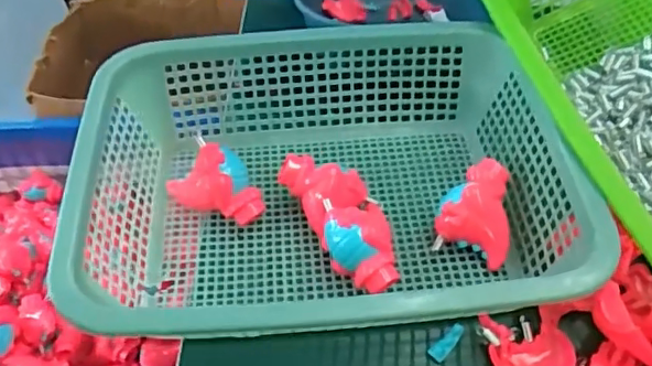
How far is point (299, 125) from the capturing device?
56.5 centimetres

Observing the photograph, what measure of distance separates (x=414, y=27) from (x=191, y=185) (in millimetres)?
226

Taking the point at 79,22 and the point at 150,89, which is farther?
the point at 79,22

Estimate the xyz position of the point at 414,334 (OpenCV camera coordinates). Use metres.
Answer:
(0.063, 0.108, 0.447)

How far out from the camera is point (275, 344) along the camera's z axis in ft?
1.421

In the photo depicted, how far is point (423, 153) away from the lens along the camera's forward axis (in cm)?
56.8

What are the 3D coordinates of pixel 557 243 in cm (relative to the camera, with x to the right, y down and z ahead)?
(16.0, 4.1, 43.3)

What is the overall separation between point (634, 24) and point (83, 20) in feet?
3.138

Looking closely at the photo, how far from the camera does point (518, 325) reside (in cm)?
44.3

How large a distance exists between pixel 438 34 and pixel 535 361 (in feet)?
0.880

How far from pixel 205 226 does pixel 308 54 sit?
166 mm

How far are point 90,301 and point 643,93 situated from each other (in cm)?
44.4

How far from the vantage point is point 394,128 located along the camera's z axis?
56.9 cm

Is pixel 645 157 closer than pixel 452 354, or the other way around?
pixel 452 354

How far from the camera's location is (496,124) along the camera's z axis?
0.538 meters

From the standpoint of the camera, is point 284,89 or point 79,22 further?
point 79,22

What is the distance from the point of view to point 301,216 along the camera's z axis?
505 mm

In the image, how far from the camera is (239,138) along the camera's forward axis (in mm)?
562

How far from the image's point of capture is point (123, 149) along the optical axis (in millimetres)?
488

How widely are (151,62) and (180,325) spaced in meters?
0.247

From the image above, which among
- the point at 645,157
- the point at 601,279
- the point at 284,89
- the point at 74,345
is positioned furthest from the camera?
the point at 74,345

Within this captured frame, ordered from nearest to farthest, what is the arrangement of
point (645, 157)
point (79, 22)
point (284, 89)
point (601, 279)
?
point (601, 279)
point (645, 157)
point (284, 89)
point (79, 22)

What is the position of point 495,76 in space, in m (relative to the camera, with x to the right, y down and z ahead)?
(0.142, -0.089, 0.526)
